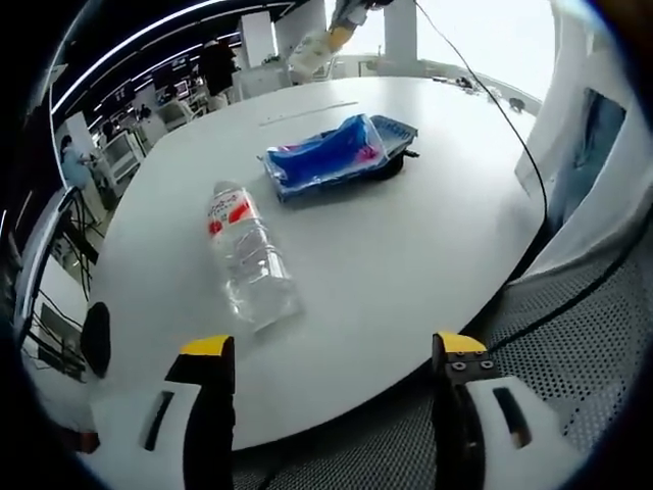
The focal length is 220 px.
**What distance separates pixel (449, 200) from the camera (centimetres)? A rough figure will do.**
24 centimetres.

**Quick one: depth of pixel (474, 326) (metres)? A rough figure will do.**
The camera is 0.14 metres from pixel (474, 326).

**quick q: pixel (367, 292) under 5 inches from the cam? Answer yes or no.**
No.

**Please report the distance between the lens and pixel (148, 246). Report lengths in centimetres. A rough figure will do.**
23 centimetres.

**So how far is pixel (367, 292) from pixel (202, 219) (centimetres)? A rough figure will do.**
Somewhere around 23 centimetres.

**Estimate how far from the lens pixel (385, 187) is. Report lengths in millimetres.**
Around 260 millimetres.

